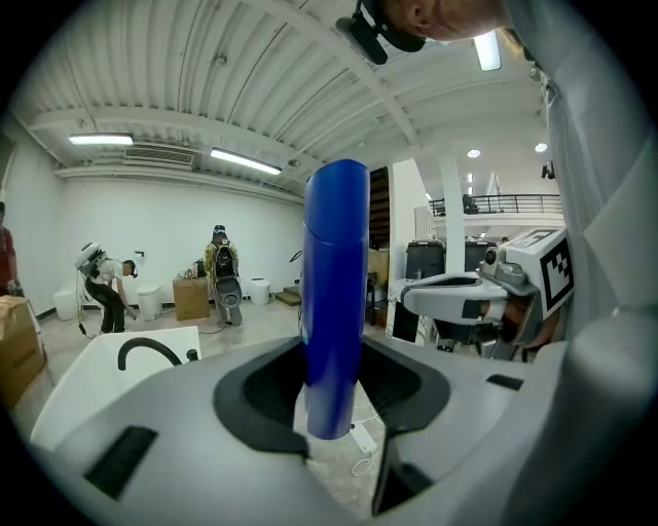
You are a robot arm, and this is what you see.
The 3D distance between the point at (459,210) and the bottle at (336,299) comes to 216 centimetres.
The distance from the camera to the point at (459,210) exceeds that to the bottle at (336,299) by 139 centimetres.
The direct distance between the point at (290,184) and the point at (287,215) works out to 81 centimetres.
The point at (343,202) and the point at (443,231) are 791 centimetres apart.
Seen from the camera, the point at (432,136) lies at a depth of 152 centimetres.
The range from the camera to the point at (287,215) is 396 centimetres.
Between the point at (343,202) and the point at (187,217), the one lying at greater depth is the point at (187,217).
